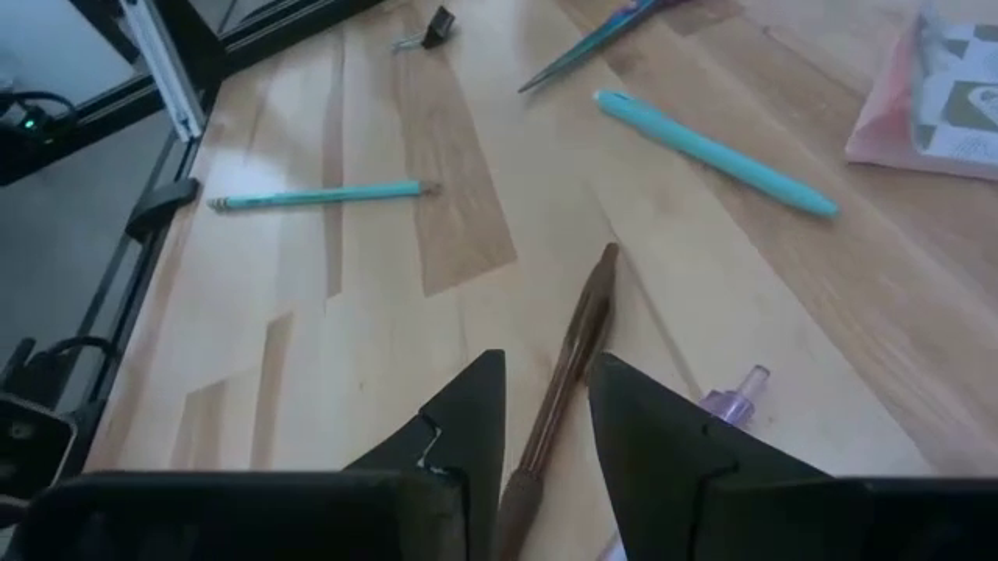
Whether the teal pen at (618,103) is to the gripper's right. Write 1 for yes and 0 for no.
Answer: 1
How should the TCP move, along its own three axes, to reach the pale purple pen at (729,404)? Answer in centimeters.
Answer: In the end effector's own frame, reaching the pale purple pen at (729,404) takes a move of 6.1 centimeters to the right, 3.6 centimeters down and 4.0 centimeters forward.
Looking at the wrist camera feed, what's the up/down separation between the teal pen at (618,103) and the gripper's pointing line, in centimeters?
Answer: In the gripper frame, the vertical correction needed to align with the teal pen at (618,103) is 5.1 centimeters up.
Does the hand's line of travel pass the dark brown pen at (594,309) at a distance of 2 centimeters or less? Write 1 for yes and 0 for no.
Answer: 0
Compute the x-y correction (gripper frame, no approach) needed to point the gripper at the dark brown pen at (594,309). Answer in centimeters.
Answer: In the end effector's frame, pointing the fingers straight at the dark brown pen at (594,309) calls for a shift of 2.5 centimeters to the right and 2.1 centimeters down.
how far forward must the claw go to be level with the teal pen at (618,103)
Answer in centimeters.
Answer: Along the gripper's pointing direction, the teal pen at (618,103) lies ahead of the fingertips by 18.5 centimeters.
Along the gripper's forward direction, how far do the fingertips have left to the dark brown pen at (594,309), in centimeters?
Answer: In the gripper's forward direction, the gap from the tips to the dark brown pen at (594,309) measures 8.2 centimeters.
